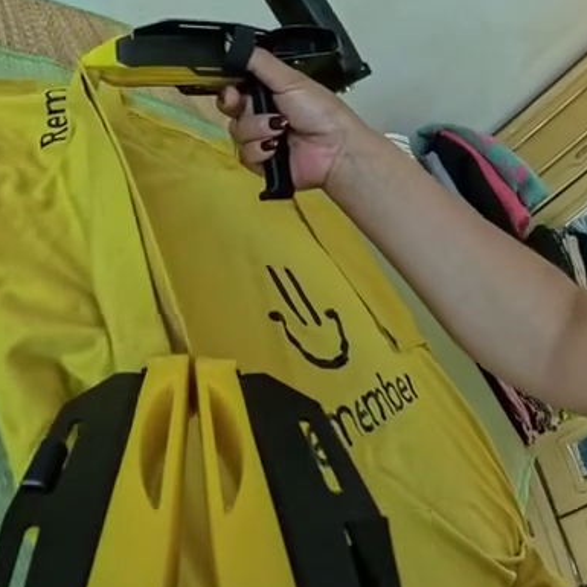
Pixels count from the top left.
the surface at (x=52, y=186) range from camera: 272 mm
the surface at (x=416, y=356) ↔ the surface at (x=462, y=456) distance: 165 mm
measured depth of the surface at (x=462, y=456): 558 mm
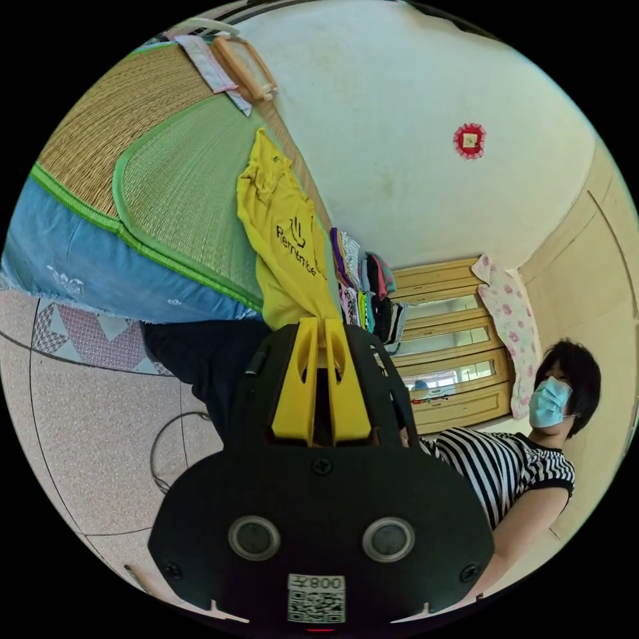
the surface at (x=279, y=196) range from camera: 540 mm
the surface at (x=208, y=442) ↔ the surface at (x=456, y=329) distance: 2386 mm
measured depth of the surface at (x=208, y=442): 708 mm
